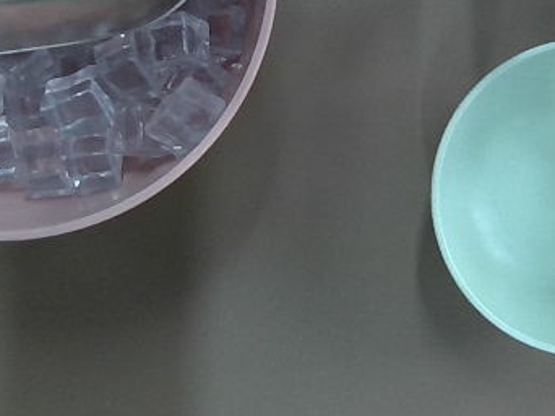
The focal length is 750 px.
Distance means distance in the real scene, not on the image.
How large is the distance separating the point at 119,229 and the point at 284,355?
0.10m

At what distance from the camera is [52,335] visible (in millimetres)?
373

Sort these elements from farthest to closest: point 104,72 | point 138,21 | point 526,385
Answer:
1. point 526,385
2. point 104,72
3. point 138,21

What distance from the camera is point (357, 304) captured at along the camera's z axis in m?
0.37

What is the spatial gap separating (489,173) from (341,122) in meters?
0.08

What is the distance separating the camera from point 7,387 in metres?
0.37

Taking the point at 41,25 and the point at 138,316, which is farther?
the point at 138,316

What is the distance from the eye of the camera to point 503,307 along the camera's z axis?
324mm

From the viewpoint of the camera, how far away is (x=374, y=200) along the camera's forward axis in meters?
0.37

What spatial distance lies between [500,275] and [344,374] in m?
0.09

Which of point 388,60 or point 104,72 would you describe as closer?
point 104,72

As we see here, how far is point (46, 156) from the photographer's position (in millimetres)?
321

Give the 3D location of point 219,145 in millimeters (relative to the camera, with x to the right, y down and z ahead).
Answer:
(-28, -31, 371)

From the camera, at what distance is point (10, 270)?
0.37 m

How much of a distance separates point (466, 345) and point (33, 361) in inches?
8.25

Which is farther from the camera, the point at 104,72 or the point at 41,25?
the point at 104,72

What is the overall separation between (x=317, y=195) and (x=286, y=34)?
0.267ft

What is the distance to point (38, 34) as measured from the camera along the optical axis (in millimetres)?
292

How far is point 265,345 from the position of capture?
37.0 centimetres

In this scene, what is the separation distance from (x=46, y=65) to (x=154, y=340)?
0.14 meters

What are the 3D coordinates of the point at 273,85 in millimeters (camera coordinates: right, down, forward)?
(-2, -61, 370)

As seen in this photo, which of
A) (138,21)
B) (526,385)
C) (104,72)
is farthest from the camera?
(526,385)

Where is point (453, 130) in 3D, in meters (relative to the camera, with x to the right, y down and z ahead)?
(0.075, -0.033, 0.312)
